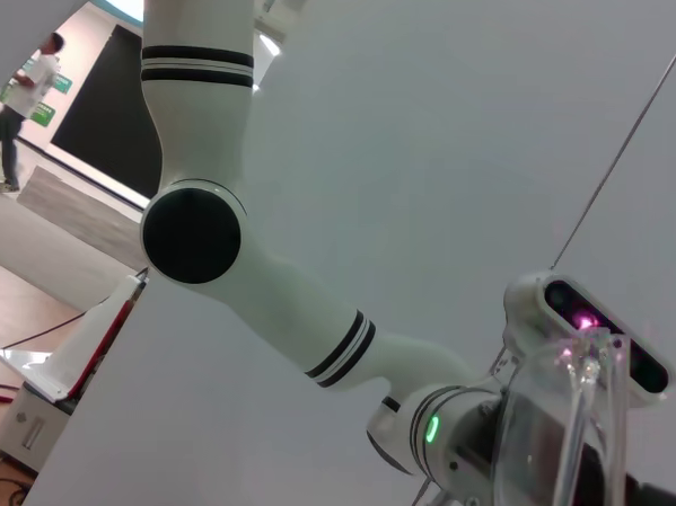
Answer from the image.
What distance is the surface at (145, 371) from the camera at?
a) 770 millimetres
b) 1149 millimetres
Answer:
a)
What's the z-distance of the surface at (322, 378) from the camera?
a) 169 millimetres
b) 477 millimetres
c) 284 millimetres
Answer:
b)
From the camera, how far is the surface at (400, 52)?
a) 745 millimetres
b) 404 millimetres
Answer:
a)
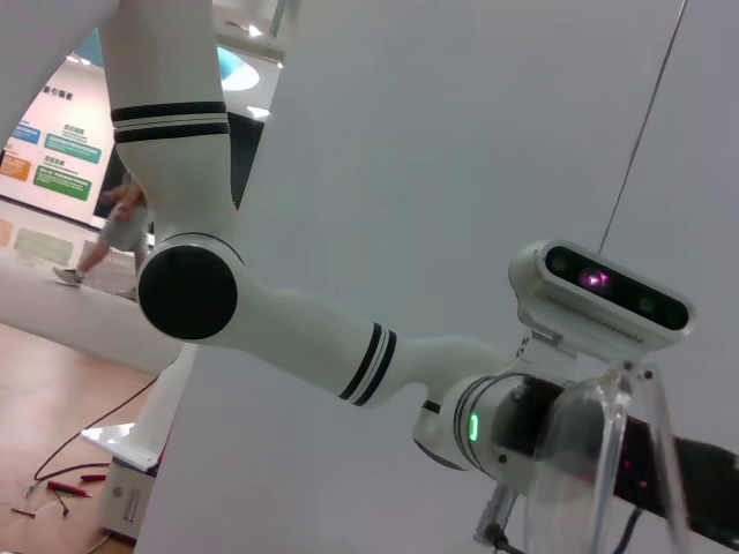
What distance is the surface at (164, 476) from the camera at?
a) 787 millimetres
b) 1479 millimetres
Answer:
a)
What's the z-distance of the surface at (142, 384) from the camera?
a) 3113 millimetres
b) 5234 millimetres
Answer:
a)
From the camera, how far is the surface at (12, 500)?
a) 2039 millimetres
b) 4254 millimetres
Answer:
a)
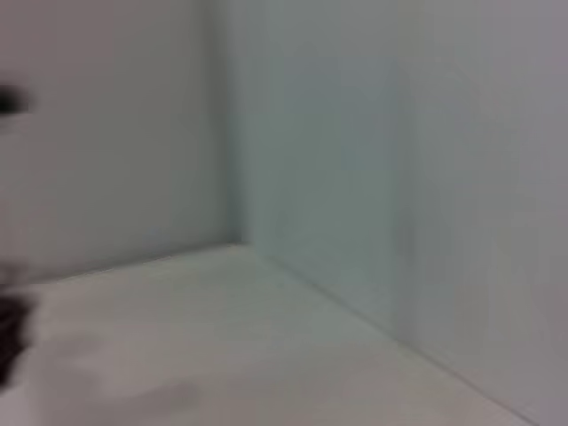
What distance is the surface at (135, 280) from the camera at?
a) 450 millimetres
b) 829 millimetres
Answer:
b)
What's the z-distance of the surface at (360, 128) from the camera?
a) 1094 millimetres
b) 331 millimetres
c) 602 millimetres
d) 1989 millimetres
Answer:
c)
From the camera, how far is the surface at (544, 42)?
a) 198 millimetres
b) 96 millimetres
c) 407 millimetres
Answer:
c)
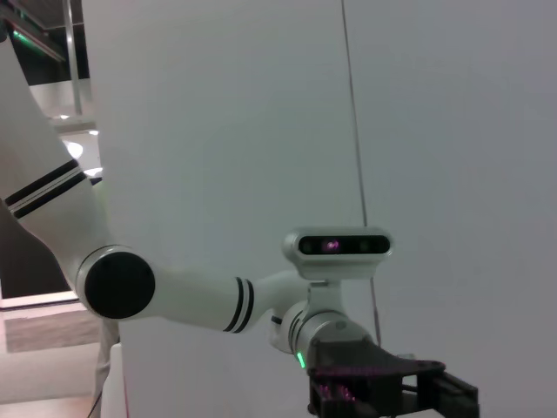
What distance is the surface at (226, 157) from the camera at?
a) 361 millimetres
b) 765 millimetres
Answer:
b)
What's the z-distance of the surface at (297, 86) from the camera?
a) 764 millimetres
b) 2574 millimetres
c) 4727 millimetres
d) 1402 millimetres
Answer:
a)
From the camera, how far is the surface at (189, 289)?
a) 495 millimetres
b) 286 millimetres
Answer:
a)
